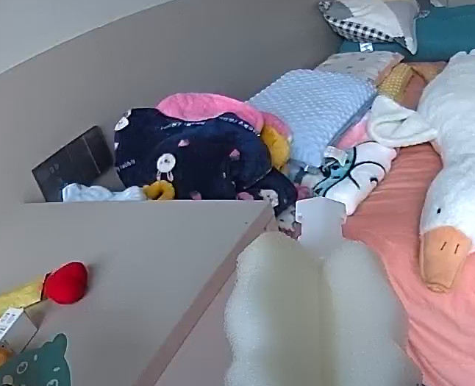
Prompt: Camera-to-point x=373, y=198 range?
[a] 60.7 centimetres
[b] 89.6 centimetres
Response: b

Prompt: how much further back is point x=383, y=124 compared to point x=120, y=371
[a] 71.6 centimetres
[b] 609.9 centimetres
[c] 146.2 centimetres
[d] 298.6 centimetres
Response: a

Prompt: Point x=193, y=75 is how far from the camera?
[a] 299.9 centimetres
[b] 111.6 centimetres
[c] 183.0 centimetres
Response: b

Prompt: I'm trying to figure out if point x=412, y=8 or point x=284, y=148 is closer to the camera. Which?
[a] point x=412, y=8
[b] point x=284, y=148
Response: b

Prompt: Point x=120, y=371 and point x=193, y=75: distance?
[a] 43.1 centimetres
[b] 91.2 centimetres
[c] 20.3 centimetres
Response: b

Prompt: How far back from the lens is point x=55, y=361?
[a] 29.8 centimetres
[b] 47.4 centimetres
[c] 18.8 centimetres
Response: c

